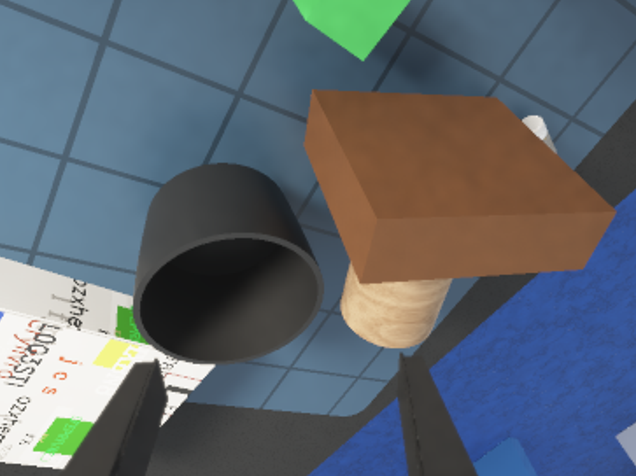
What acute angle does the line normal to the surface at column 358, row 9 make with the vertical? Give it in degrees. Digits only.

0

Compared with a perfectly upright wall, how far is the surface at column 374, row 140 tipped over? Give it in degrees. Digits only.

0

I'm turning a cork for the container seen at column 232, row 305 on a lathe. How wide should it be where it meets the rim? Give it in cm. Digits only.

8

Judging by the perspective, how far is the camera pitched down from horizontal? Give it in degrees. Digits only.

47

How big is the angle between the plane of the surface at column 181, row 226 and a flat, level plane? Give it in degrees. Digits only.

86

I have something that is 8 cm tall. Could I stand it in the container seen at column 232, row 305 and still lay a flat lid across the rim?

Nope.

